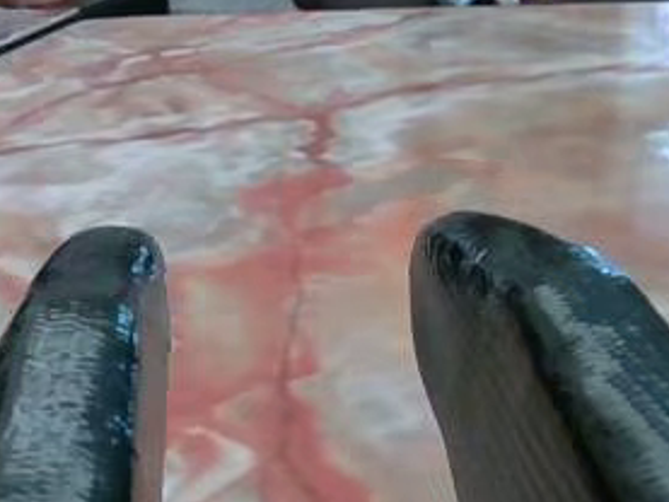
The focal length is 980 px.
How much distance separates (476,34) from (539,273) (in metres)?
0.70

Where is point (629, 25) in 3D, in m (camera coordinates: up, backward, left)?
(0.157, -0.745, -0.203)

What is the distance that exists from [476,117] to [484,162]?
0.07 meters

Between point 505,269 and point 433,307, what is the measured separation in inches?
0.68

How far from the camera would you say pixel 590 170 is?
487mm

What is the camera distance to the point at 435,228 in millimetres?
98

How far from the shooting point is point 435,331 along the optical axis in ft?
0.32

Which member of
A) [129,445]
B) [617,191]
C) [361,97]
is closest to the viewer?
[129,445]

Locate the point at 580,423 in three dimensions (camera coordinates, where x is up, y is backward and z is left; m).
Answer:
(-0.011, -0.065, -0.016)

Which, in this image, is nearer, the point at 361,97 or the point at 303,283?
the point at 303,283

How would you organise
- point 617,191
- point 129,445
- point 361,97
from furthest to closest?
point 361,97 > point 617,191 > point 129,445

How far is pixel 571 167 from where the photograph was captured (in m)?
0.49

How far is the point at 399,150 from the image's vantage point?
1.741 feet

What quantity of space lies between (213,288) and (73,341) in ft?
1.08

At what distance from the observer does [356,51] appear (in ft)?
2.42

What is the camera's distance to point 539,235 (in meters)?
0.09

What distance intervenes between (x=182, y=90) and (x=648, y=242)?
0.37 metres

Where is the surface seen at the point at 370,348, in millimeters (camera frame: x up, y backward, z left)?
(-34, -346, -11)

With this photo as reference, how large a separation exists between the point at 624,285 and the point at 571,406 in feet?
0.05

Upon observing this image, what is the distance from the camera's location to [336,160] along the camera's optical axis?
0.53m

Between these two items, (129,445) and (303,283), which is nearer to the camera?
(129,445)

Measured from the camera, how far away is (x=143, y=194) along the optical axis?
0.50 metres
